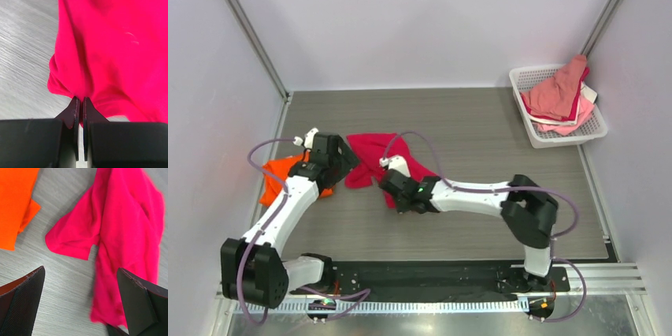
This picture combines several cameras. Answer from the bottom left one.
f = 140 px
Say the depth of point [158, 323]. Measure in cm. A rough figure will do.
It's about 7cm away.
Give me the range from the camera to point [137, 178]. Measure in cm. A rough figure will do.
25cm.
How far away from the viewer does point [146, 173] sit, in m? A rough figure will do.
I'd say 0.29m.
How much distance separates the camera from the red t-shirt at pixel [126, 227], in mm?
The camera is 245mm from the red t-shirt at pixel [126, 227].
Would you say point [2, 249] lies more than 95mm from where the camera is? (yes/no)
Yes
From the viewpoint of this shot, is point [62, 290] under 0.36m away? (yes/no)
Yes
